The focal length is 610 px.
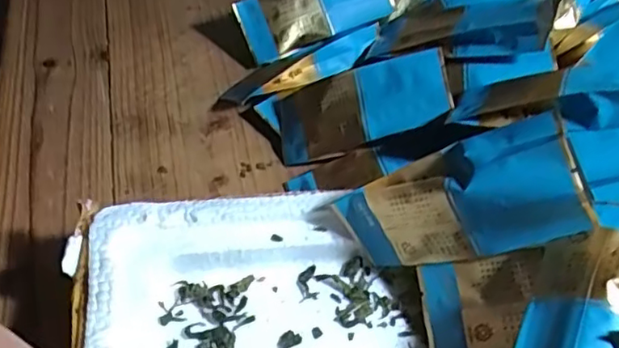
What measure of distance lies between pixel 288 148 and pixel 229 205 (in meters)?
0.11

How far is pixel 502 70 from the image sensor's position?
0.43 m

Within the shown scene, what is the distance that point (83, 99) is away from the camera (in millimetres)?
480

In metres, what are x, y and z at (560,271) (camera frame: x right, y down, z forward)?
(0.123, 0.048, 0.301)

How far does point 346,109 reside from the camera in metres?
0.44

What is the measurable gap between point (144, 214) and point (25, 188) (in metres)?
0.12

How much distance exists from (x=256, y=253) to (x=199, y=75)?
0.740ft

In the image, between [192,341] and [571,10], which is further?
[571,10]

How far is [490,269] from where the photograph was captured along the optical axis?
1.113 feet

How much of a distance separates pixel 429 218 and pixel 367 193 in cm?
3.8

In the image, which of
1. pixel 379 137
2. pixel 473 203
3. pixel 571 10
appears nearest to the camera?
pixel 473 203

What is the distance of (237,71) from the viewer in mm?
544

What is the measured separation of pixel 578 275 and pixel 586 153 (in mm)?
86

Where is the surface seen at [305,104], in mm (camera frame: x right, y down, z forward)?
(-3, -52, 463)

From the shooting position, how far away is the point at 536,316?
0.29 meters

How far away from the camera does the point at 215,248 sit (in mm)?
352

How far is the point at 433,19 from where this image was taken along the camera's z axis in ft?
1.59

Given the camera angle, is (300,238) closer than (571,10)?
Yes

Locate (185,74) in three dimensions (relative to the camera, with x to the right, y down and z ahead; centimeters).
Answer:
(-10.7, -8.6, 52.9)

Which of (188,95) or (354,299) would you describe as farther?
(188,95)

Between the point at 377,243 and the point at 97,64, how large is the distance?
0.29 m

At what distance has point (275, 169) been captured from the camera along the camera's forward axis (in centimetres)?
46.3

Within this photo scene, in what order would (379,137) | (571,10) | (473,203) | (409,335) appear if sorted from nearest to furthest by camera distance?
(473,203), (409,335), (379,137), (571,10)
